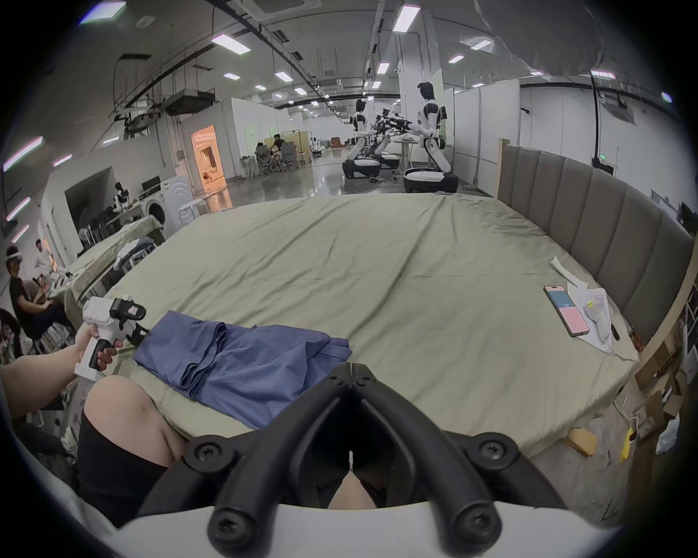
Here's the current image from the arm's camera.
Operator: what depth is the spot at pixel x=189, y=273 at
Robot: 21.6 in
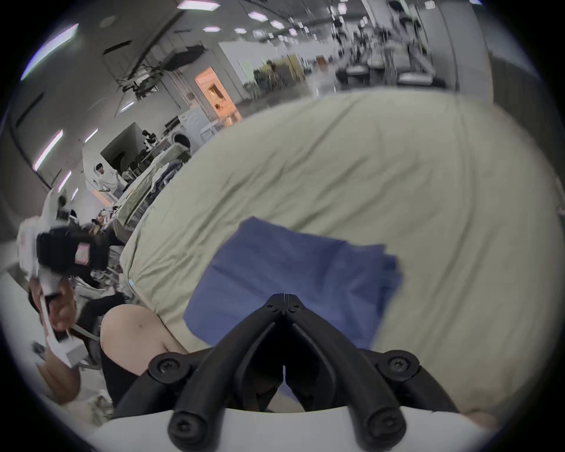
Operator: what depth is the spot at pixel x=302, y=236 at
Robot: 8.8 in
